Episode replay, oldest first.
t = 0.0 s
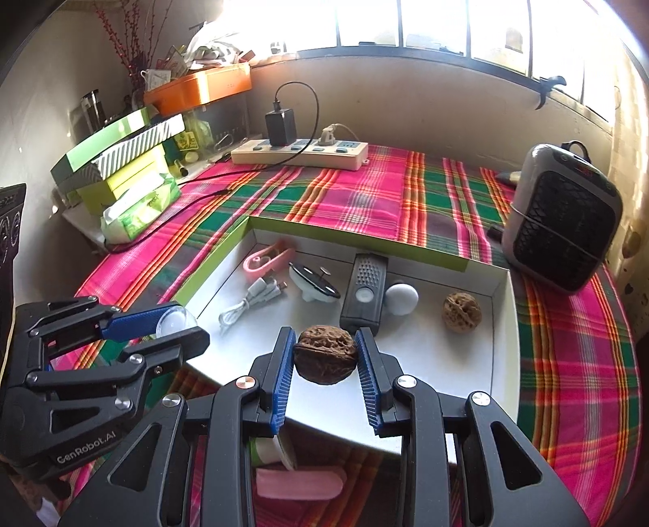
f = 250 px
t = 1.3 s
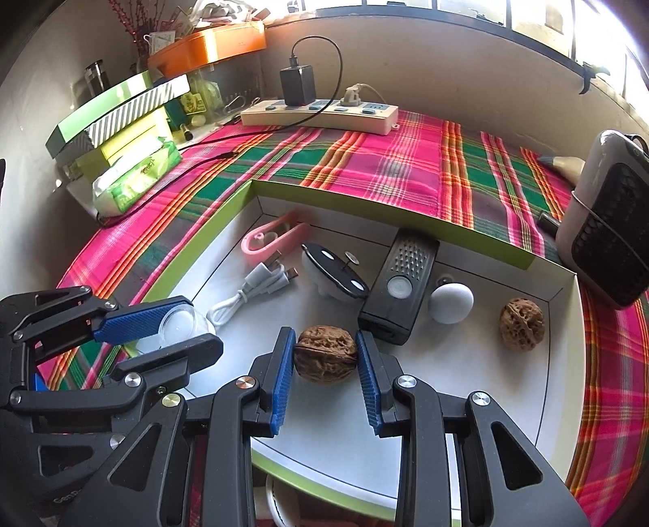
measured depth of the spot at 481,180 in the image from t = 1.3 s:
216 millimetres
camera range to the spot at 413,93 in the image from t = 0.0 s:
386 millimetres
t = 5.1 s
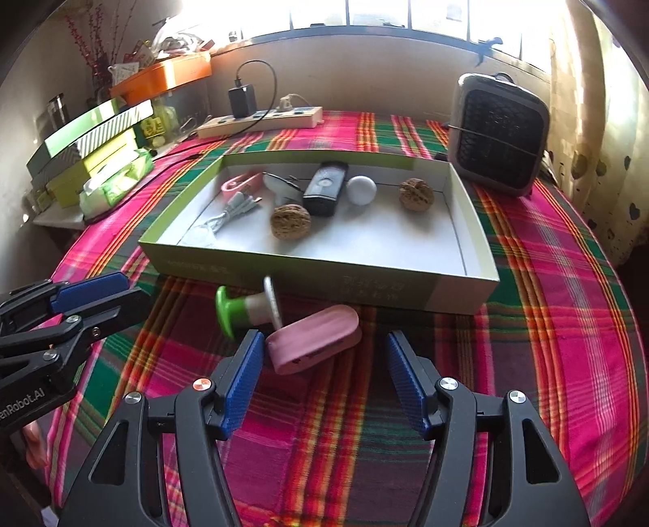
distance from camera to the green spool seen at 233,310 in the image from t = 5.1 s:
123 millimetres
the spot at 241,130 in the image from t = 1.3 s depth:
350 millimetres
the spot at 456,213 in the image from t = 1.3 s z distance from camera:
184 millimetres
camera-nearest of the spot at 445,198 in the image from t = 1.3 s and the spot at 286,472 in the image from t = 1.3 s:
the spot at 286,472 in the image from t = 1.3 s
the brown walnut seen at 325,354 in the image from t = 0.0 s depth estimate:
102 millimetres
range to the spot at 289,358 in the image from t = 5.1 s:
109 millimetres
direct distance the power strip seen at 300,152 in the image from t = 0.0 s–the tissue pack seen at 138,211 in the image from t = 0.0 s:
269 millimetres
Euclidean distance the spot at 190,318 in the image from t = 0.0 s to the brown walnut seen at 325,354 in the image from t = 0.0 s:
83 millimetres
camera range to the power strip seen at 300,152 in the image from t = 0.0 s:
369 millimetres
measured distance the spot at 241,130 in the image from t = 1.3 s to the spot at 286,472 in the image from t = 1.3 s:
434 millimetres
